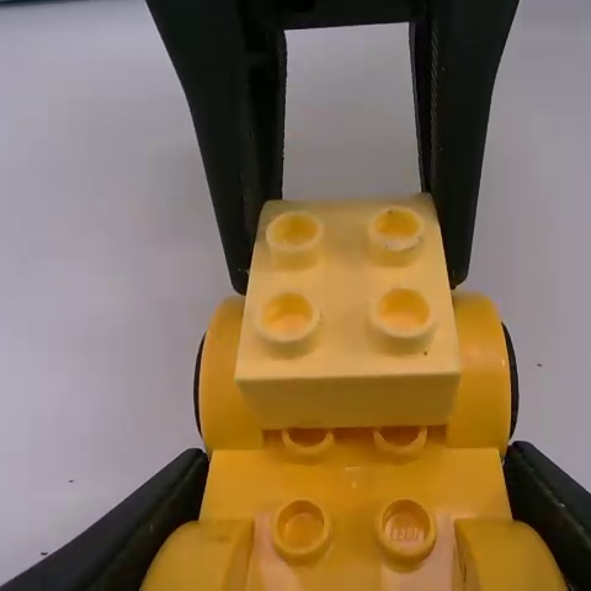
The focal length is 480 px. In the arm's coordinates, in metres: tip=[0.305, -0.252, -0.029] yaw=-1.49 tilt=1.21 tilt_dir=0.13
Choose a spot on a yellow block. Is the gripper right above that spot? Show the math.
Yellow block: pixel (350, 344)
Where the gripper would land: (356, 474)
Error right in the picture ≈ 0.002 m
Error up in the picture ≈ 0.005 m
Picture right, in the arm's axes = (cos(yaw), sin(yaw)) = (cos(-1.49), sin(-1.49)) = (0.081, -0.997)
Picture up, in the arm's axes = (-sin(yaw), cos(yaw)) = (0.997, 0.081)
Move = error right × picture right + error up × picture up = 0.002 × (0.081, -0.997) + 0.005 × (0.997, 0.081) = (0.005, -0.002) m
Target = tip + move = (0.305, -0.252) + (0.005, -0.002) = (0.310, -0.254) m
Distance to move = √(0.005² + (-0.002)²) = 0.005 m
Lined up (within 0.02 m)? 0.005 < 0.02, so yes
